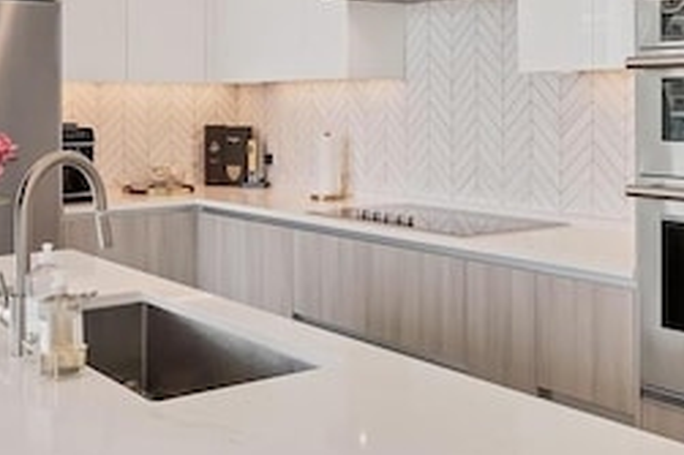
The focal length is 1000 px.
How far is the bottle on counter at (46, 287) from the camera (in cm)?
185.7
